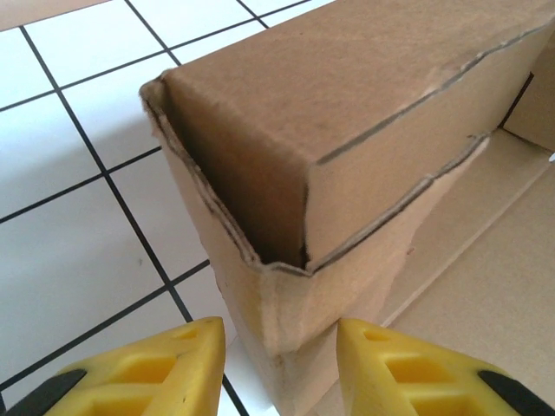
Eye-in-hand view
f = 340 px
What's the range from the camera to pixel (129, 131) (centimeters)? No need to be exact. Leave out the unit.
27
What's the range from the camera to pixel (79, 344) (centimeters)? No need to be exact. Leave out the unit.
19
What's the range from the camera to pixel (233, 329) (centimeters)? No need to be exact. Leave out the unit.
20
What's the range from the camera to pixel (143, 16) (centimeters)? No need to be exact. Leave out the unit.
34
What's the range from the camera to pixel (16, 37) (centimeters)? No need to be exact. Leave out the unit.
31
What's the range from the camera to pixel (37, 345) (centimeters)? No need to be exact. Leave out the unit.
19
